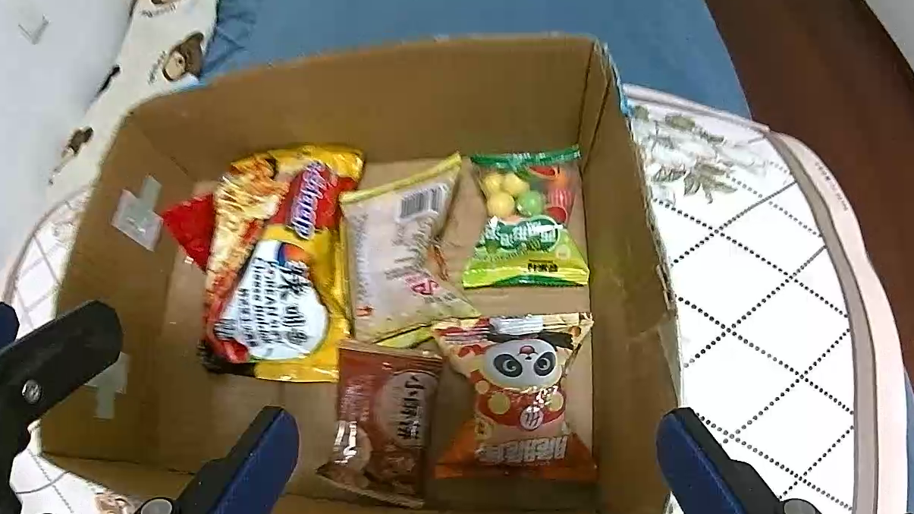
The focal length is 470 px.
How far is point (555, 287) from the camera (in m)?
0.275
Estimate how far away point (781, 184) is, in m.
0.302
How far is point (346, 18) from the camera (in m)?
0.879
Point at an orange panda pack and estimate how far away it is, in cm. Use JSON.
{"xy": [515, 360], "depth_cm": 22.4}
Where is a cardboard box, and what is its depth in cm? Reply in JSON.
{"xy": [413, 102], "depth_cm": 27.3}
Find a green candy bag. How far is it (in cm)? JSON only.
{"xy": [523, 247], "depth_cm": 26.4}
